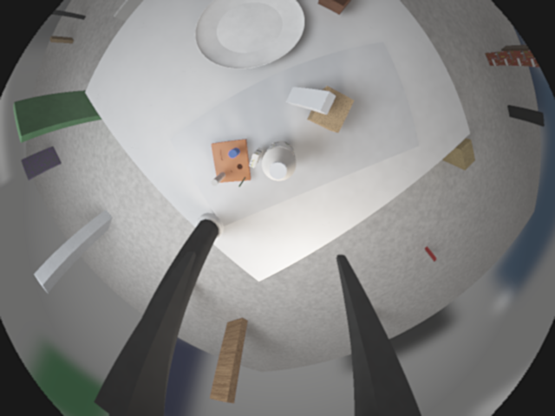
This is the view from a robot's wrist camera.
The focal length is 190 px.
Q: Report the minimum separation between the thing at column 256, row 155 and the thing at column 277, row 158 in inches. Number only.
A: 0.4
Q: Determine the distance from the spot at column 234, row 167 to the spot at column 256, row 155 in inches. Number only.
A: 4.3
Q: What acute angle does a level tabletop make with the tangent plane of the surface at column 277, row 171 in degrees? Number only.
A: 0
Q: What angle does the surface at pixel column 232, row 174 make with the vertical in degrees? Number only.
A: 90
